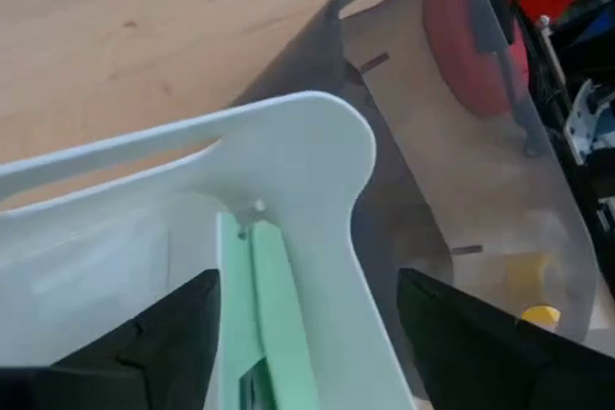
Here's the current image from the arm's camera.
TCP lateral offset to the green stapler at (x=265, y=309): left 11 millimetres
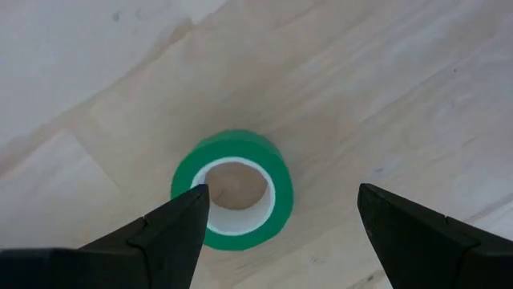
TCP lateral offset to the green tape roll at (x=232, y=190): left 26 millimetres
